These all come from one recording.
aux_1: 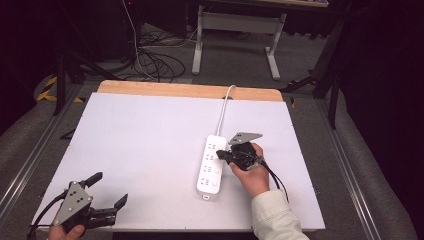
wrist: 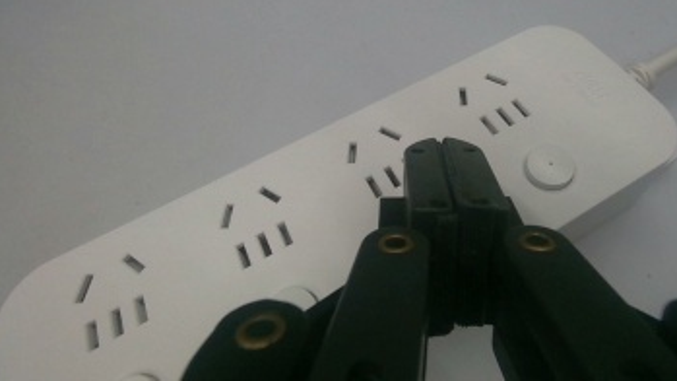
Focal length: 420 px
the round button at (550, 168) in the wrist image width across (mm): 14
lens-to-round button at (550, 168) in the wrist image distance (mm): 125
